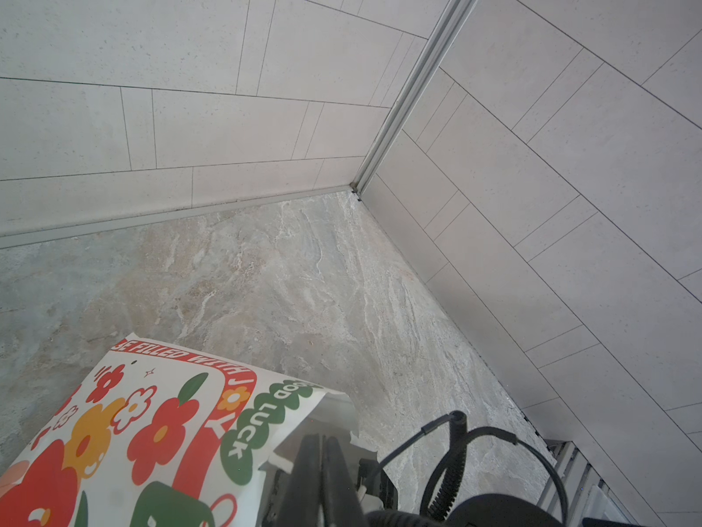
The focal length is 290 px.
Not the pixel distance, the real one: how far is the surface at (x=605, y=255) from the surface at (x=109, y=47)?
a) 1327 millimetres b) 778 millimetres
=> b
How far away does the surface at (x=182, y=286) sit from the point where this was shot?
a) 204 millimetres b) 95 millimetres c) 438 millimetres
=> c
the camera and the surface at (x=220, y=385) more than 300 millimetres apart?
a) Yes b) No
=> b
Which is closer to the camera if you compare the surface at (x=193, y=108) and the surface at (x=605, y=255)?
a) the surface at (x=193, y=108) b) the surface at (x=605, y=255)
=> a
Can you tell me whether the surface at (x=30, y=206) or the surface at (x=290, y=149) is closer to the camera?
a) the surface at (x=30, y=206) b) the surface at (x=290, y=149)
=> a
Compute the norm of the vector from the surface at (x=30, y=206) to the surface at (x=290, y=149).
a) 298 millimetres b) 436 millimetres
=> b
